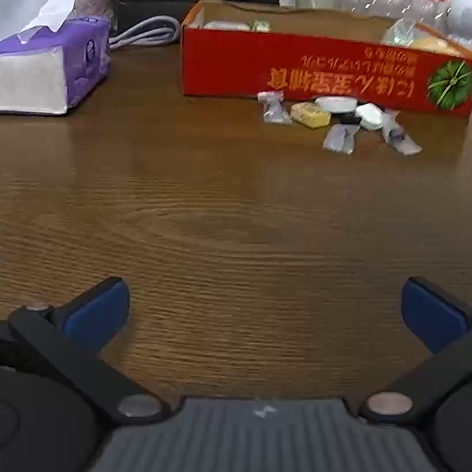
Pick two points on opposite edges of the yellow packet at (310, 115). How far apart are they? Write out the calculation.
Physical size ≈ 3.8 cm
Edge pixels: (292, 105), (328, 125)
Size in the image = √((328 − 292)² + (125 − 105)²) = 41 px
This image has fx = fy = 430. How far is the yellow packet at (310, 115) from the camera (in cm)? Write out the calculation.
Depth = focal length × physical size / size in the image = 430 × 3.8 / 41 = 39.9 cm
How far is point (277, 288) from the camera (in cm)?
20.4
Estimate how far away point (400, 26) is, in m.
0.563
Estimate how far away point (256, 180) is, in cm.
29.0
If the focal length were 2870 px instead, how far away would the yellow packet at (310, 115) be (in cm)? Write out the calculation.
Depth = focal length × physical size / size in the image = 2870 × 3.8 / 41 = 266.0 cm
